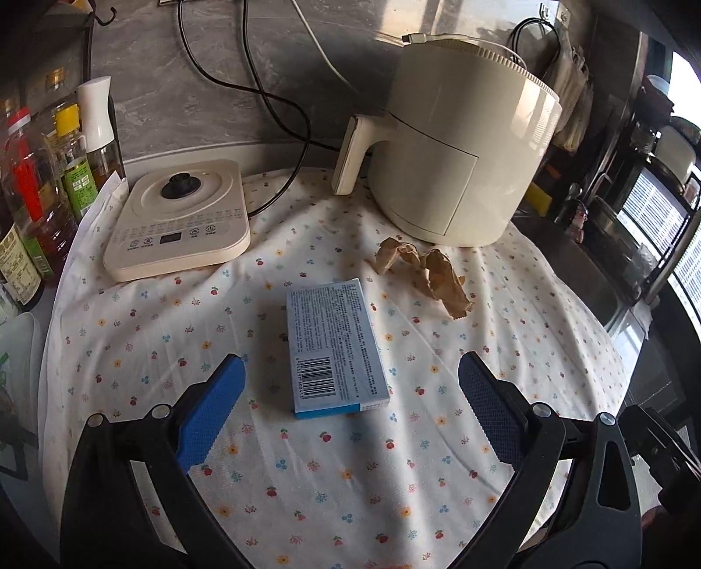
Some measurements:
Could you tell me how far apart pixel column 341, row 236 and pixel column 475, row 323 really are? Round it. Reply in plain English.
The 3D distance between pixel column 341, row 236 and pixel column 475, row 323 comes to 0.18 meters.
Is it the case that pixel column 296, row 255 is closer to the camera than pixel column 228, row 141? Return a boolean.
true
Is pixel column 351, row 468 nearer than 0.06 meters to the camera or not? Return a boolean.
false
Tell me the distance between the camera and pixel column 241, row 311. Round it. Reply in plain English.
Looking through the camera, pixel column 241, row 311 is about 0.22 meters away.
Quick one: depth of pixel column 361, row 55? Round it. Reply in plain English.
The photo places pixel column 361, row 55 at a depth of 0.32 meters.
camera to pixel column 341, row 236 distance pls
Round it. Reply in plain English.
The estimated depth of pixel column 341, row 236 from the camera is 0.31 meters.
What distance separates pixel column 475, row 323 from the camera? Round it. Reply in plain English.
Pixel column 475, row 323 sits 0.26 meters from the camera.
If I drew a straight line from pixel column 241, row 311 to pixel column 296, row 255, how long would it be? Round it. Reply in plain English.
The vector from pixel column 241, row 311 to pixel column 296, row 255 has a length of 0.09 meters.
